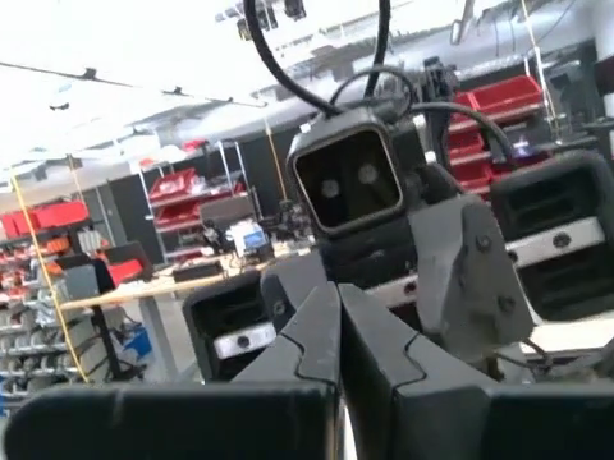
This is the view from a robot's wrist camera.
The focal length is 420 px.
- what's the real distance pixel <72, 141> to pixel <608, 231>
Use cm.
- 589.2 cm
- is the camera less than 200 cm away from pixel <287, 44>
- Nope
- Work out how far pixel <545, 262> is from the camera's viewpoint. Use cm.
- 17.7 cm
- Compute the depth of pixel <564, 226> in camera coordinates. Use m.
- 0.170 m
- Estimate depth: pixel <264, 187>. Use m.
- 4.848 m
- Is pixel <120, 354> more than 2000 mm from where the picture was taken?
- Yep
